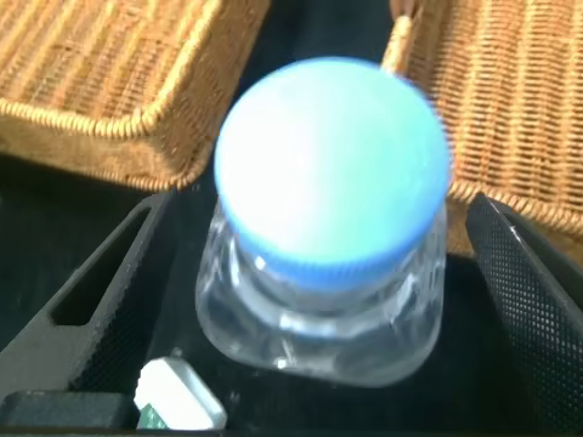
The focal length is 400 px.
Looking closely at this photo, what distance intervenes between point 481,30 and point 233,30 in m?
0.165

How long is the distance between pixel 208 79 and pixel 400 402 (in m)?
0.195

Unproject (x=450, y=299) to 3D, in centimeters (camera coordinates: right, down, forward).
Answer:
(8.5, 4.3, 20.8)

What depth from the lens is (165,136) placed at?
0.194m

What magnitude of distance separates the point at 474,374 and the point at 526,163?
12.4cm

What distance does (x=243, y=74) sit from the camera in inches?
10.46

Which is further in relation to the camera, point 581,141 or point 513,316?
point 581,141

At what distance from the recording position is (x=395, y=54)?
180 mm

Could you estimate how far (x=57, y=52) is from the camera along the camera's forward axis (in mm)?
285

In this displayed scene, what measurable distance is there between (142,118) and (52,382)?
135 millimetres

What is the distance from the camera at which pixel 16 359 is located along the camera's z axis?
72mm

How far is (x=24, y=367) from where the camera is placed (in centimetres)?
7.0

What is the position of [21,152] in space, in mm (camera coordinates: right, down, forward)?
(-168, -41, 245)

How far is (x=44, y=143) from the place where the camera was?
21.6 centimetres

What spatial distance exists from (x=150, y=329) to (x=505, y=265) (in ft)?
0.308

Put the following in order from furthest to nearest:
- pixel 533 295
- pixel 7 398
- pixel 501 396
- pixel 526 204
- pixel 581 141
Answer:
1. pixel 581 141
2. pixel 501 396
3. pixel 526 204
4. pixel 533 295
5. pixel 7 398

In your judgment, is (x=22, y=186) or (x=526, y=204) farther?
(x=22, y=186)

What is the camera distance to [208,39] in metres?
0.199

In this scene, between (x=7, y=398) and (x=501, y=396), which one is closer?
(x=7, y=398)

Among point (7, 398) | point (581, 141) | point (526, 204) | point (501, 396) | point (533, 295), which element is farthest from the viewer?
point (581, 141)

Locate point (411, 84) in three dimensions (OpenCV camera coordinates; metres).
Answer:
(0.076, -0.085, 0.250)

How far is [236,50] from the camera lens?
24.4 cm

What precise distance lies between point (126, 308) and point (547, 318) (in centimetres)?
9.3
